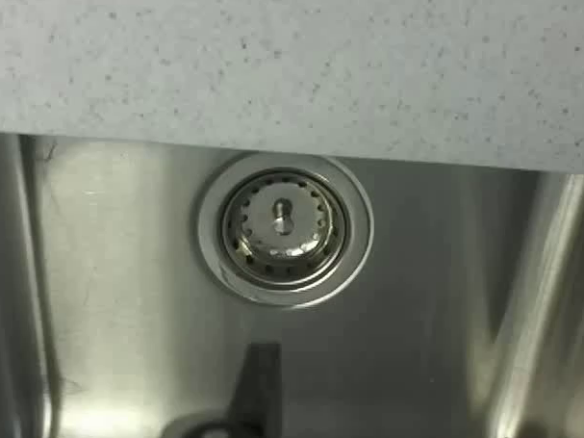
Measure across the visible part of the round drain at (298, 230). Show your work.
Actual size ≈ 11.7 cm
Endpoints: (197, 225), (370, 235)
Size in pixels = √((370 − 197)² + (235 − 225)²) = 173 px
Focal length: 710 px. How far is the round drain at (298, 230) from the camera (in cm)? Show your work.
Depth = focal length × actual size ÷ size in pixels = 710 × 11.7 ÷ 173 = 48.0 cm
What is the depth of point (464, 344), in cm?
51.5
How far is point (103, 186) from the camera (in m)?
0.444
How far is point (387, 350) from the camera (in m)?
0.517
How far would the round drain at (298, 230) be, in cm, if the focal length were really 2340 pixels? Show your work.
Depth = focal length × actual size ÷ size in pixels = 2340 × 11.7 ÷ 173 = 158.3 cm
